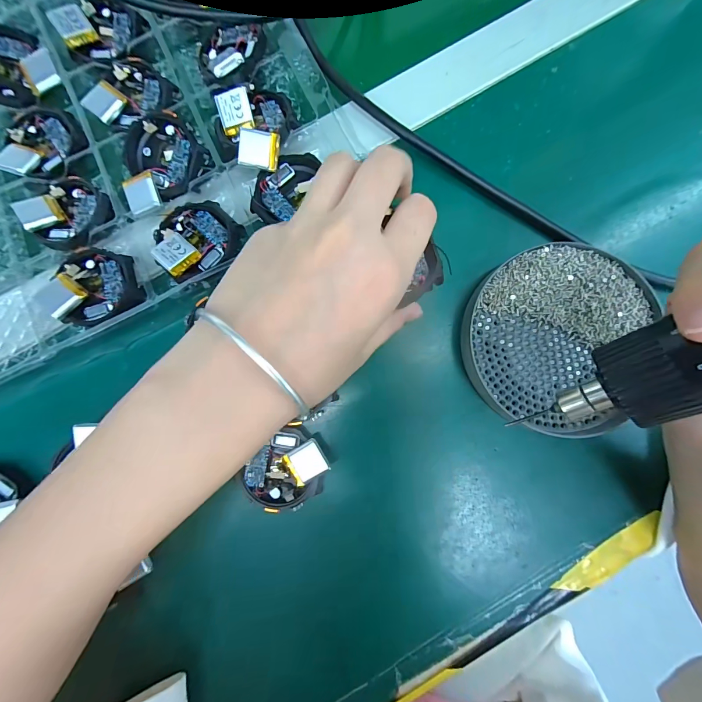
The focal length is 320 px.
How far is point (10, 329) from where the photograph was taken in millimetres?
211

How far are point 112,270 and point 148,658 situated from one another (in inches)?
9.14

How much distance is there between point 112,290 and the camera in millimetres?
202

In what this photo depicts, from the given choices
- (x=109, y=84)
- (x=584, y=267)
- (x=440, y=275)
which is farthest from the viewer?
(x=109, y=84)

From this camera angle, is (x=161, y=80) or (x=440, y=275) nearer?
(x=440, y=275)

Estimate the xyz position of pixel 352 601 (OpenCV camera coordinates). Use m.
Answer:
(0.001, 0.189, 0.245)

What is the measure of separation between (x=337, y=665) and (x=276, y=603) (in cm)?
6.0

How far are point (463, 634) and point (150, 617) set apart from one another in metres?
0.188

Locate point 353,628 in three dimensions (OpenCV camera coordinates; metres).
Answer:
(0.001, 0.203, 0.238)

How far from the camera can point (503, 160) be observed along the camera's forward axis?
22.0 cm

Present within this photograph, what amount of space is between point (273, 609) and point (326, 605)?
0.039m

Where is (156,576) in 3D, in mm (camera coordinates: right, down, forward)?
(-120, 140, 202)

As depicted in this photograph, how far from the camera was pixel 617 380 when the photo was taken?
0.387 ft

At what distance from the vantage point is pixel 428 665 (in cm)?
19.4

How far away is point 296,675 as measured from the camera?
22.1 centimetres

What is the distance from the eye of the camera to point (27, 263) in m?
0.213

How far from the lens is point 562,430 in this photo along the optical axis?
0.194m

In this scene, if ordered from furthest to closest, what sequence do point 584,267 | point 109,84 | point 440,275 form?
point 109,84, point 584,267, point 440,275

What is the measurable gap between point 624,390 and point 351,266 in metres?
0.108

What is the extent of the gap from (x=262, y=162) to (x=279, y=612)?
0.989ft

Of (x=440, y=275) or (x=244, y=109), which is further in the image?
(x=244, y=109)

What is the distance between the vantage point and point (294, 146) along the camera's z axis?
21.9cm
